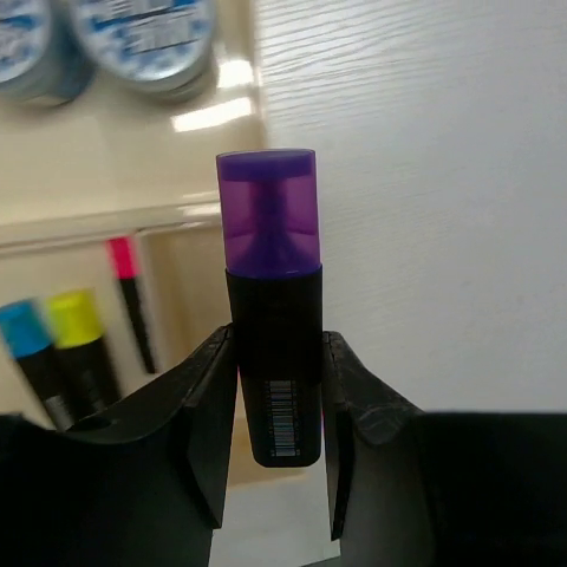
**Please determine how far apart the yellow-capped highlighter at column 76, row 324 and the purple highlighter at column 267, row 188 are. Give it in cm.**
Straight line: 23 centimetres.

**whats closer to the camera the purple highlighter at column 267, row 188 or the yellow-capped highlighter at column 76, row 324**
The purple highlighter is closer.

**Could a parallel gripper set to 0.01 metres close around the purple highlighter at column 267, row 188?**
no

